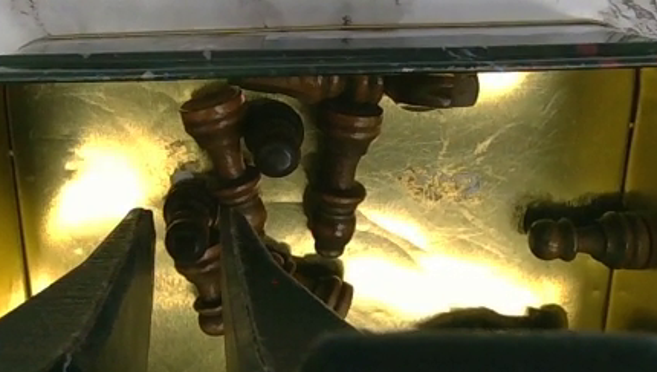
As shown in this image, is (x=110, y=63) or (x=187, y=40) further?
(x=187, y=40)

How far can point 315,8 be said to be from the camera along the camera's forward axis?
6.86 inches

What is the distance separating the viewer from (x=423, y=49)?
136mm

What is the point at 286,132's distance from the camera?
0.538ft

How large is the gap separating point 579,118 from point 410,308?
7.1 centimetres

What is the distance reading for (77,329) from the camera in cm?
7.8

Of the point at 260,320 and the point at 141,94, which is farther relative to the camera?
the point at 141,94

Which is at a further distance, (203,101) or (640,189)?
(640,189)

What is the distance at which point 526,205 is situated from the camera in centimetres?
19.7

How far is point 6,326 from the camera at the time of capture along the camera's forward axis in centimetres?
7.8

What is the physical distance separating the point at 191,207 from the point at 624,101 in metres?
0.119

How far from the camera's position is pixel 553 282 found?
20.6 cm

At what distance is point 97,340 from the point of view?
0.248 ft

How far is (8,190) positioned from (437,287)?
0.412ft

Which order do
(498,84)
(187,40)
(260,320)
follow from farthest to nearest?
(498,84), (187,40), (260,320)

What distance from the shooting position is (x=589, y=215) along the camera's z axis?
20.0 cm

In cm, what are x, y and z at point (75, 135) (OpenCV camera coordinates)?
(-7.0, -1.4, 17.4)

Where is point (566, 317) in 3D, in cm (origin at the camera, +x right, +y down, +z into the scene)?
(6.8, 3.8, 21.0)

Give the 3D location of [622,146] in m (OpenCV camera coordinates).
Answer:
(0.078, -0.011, 0.194)

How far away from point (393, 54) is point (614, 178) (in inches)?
3.74

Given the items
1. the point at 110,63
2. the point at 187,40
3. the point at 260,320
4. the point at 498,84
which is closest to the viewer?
the point at 260,320

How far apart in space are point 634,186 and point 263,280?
5.22 inches

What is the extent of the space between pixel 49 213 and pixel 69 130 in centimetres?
2.6
